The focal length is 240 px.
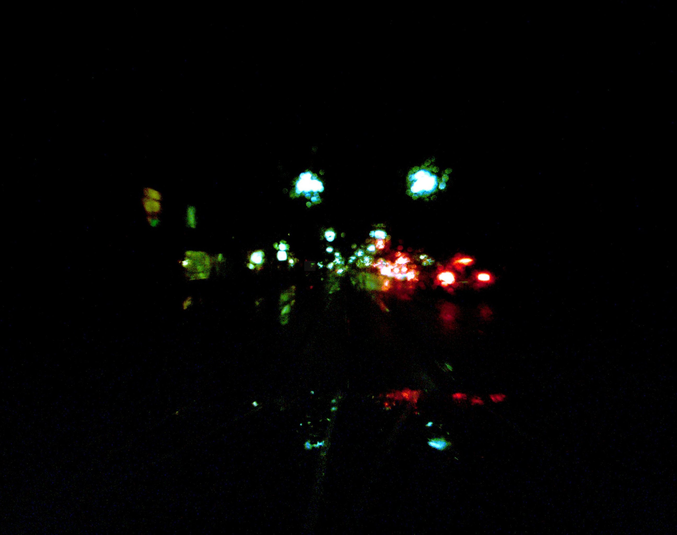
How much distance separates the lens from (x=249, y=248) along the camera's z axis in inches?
1227

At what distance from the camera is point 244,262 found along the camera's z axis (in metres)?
29.7

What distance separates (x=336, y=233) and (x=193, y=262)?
32.5 m

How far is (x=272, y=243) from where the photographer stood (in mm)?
41698

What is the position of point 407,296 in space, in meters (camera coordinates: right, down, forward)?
(3.67, 1.42, 12.95)

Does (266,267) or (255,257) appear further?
(266,267)

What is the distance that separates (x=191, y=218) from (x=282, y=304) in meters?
16.3

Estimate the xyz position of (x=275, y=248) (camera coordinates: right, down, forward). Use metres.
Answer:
(-11.76, -4.07, 43.79)

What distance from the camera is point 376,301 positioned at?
11.3 metres

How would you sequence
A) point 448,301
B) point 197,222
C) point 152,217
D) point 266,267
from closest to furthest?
point 448,301, point 152,217, point 197,222, point 266,267

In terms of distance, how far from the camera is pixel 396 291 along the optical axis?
1572cm

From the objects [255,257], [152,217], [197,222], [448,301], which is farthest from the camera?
[255,257]

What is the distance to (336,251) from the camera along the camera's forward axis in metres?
58.8

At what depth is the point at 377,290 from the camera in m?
16.4

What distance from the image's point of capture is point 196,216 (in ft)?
75.5

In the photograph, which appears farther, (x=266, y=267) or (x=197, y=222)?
(x=266, y=267)

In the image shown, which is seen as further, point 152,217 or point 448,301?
point 152,217

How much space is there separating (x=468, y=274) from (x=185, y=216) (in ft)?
66.4

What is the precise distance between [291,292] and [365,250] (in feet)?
144

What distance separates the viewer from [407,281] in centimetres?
2519

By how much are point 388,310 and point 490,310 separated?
4.90 m

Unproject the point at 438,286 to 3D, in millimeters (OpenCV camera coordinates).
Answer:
(4931, 817, 11915)

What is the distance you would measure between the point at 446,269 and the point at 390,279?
63.2 ft
